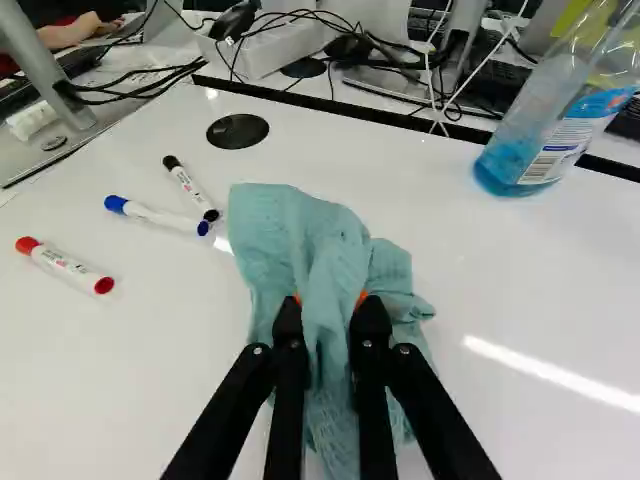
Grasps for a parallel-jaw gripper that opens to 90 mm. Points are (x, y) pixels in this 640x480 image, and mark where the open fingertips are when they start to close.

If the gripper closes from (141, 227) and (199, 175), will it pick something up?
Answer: Yes

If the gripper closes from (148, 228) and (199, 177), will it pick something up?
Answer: Yes

